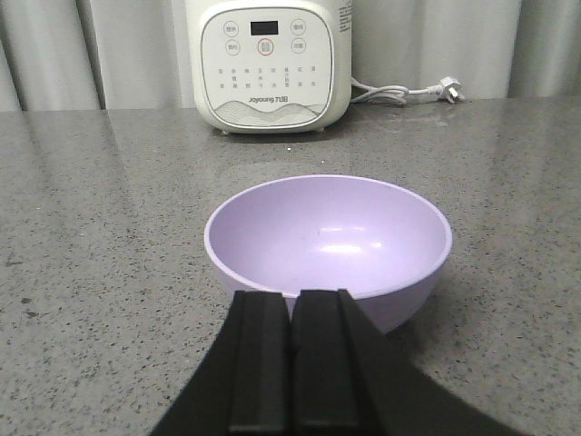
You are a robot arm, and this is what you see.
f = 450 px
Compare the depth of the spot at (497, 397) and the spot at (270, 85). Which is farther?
The spot at (270, 85)

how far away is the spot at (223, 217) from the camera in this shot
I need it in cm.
26.9cm

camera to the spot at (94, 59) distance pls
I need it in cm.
71.1cm

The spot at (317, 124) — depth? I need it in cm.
54.0cm

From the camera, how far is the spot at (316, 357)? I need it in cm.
8.6cm

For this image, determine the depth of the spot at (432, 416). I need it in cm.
6.5cm

